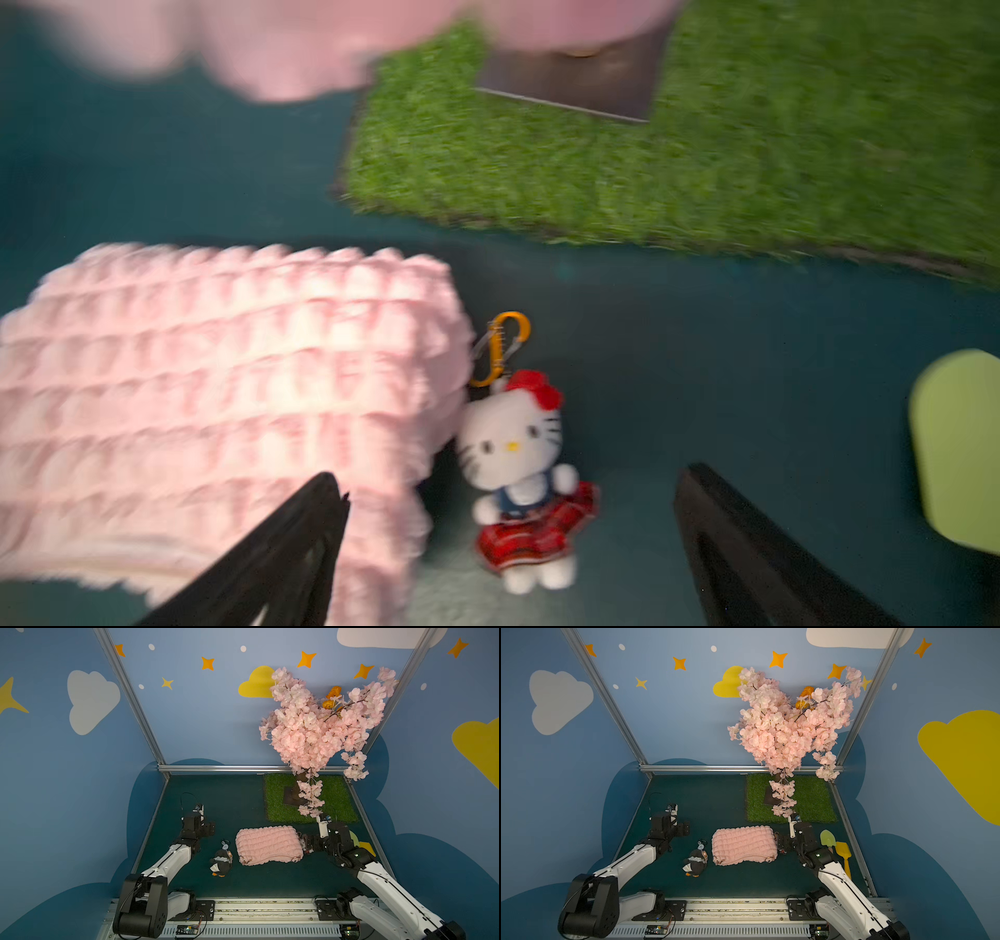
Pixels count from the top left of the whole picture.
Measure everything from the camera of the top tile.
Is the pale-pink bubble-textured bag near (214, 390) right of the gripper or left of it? Left.
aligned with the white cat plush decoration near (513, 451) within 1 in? No.
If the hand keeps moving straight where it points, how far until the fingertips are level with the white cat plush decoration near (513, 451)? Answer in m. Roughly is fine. About 0.07 m.
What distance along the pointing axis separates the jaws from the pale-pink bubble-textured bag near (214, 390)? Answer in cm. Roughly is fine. About 8 cm.
